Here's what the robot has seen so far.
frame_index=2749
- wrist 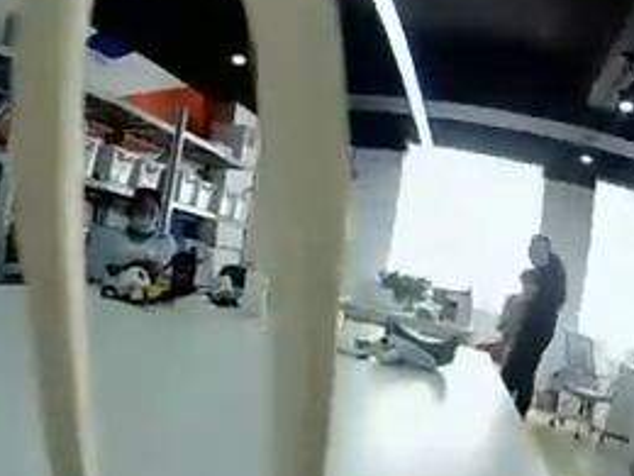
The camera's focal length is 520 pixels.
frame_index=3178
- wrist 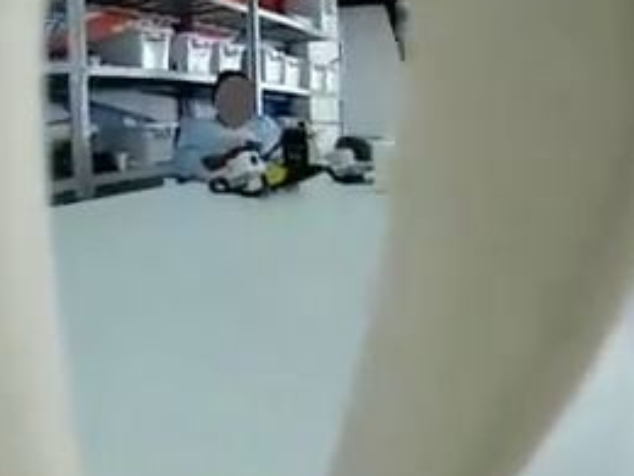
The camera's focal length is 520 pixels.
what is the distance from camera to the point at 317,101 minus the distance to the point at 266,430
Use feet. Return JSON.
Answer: {"estimate_ft": 14.5}
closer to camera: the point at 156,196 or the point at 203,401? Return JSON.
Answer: {"estimate": "point at 203,401"}
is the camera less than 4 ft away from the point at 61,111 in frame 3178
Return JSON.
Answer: {"estimate": false}
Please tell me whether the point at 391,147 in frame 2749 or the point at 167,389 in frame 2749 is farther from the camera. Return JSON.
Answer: {"estimate": "point at 391,147 in frame 2749"}
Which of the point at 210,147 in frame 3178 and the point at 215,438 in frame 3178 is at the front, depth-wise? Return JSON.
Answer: {"estimate": "point at 215,438 in frame 3178"}
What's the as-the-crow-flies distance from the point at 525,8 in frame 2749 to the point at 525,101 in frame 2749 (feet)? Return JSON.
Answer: {"estimate_ft": 5.4}
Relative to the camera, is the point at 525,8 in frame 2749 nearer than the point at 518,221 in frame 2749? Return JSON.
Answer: {"estimate": true}
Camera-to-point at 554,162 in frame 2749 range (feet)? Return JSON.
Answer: {"estimate_ft": 17.7}
